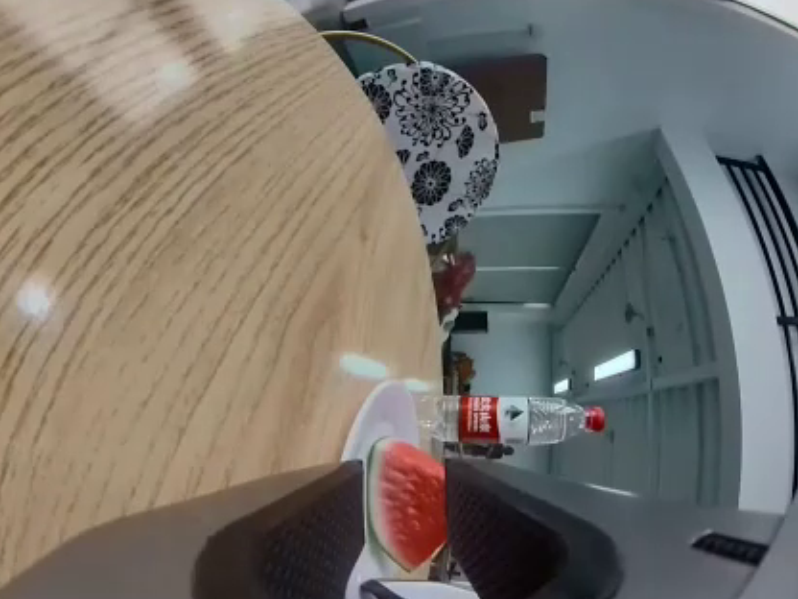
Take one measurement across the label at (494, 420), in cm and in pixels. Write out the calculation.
Real span ≈ 8.1 cm
Opposite edges: (459, 419), (526, 421)
Span in the image = √((526 − 459)² + (421 − 419)²) = 67 px
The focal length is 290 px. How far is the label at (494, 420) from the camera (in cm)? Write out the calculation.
Depth = focal length × real span ÷ span in the image = 290 × 8.1 ÷ 67 = 35.1 cm
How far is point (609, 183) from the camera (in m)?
2.330
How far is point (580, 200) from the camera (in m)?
2.624
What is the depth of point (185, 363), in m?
0.063
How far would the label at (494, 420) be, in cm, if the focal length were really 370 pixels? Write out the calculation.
Depth = focal length × real span ÷ span in the image = 370 × 8.1 ÷ 67 = 44.7 cm
